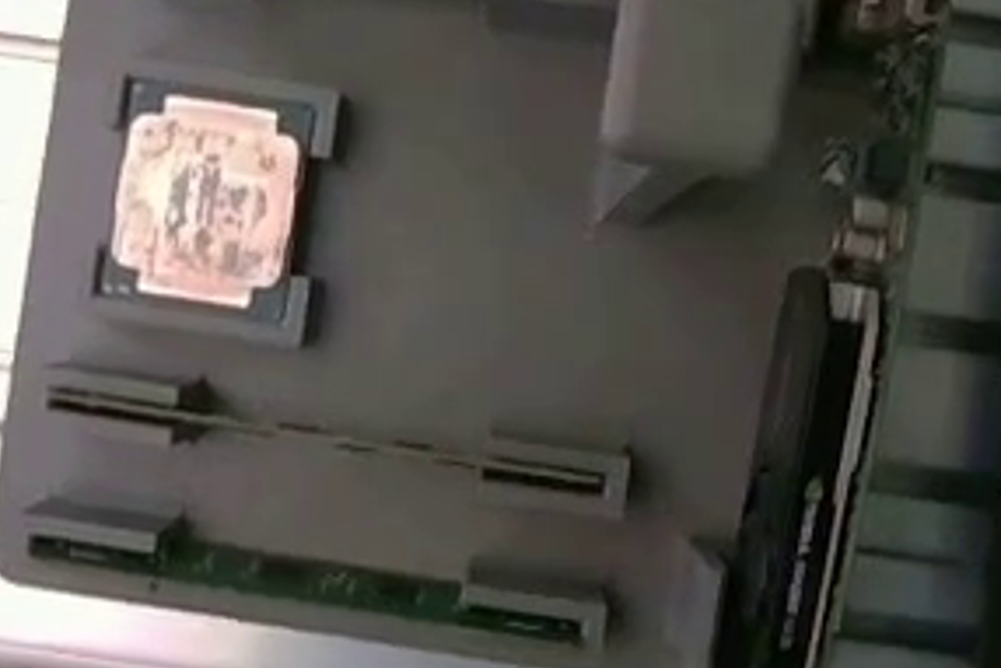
Question: width check, the silver processor chip at (211,173) vs 0.03 m: is it wider
(yes/no)
Answer: Yes.

Question: distance camera the silver processor chip at (211,173)
No need to be exact. Tell me briefly.
Answer: The camera is 0.34 m from the silver processor chip at (211,173).

